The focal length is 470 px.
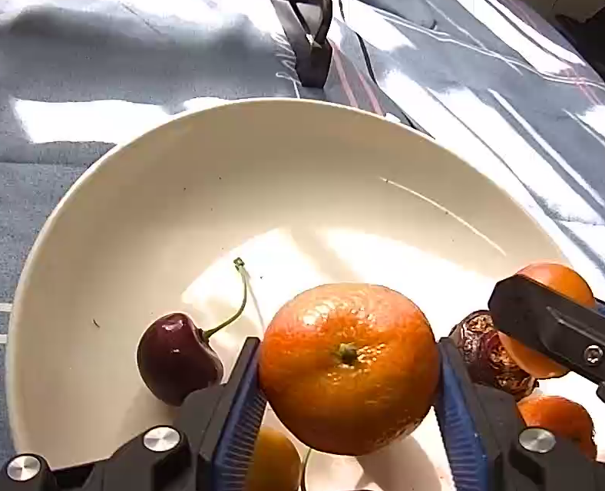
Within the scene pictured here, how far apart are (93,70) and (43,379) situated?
0.200m

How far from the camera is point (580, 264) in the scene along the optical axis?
0.955 ft

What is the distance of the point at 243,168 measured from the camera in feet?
0.709

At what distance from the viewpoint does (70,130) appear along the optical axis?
22.3 cm

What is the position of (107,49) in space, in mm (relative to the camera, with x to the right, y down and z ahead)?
(-129, -125, 269)

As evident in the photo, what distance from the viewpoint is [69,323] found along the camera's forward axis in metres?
0.147

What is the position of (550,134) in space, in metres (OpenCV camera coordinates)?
(0.233, -0.105, 0.393)

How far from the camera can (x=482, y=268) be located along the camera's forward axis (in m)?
0.237

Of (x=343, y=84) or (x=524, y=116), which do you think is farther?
(x=524, y=116)

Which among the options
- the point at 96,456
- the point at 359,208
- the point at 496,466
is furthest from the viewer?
the point at 359,208

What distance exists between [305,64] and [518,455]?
0.291 m

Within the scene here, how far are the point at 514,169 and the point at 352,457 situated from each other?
26.2cm

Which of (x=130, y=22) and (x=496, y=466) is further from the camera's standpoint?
(x=130, y=22)

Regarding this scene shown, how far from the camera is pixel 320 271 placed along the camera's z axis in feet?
0.686

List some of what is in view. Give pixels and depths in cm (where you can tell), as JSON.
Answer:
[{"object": "brown wrinkled fruit", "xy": [487, 353], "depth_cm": 18.3}, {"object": "white plate", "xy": [200, 190], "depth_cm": 20.3}, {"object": "dark cherry", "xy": [176, 357], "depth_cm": 14.0}, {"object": "orange mandarin", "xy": [349, 364], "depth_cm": 10.3}, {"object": "small mandarin", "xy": [560, 422]}, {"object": "yellow fruit", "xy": [269, 479], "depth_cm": 12.1}]

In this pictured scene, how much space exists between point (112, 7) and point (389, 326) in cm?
31.2

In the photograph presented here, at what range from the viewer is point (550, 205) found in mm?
320

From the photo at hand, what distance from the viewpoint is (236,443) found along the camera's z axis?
8.7 cm
